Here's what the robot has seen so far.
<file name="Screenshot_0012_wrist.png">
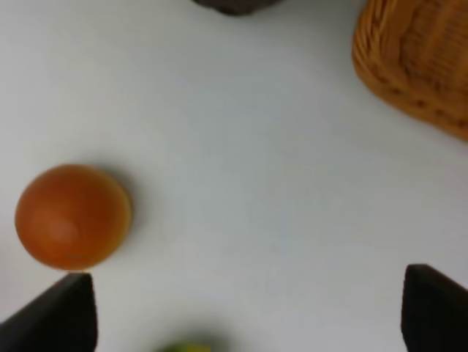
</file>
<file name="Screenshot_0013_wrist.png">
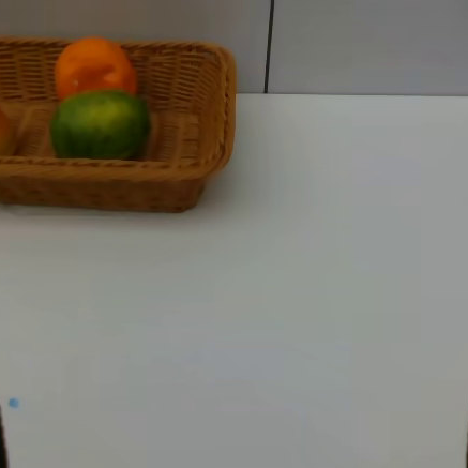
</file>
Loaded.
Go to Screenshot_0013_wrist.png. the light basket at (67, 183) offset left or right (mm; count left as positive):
119
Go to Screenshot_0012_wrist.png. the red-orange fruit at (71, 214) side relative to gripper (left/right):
left
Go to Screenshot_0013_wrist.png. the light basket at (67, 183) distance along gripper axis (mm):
391
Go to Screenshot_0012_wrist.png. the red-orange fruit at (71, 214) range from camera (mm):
236
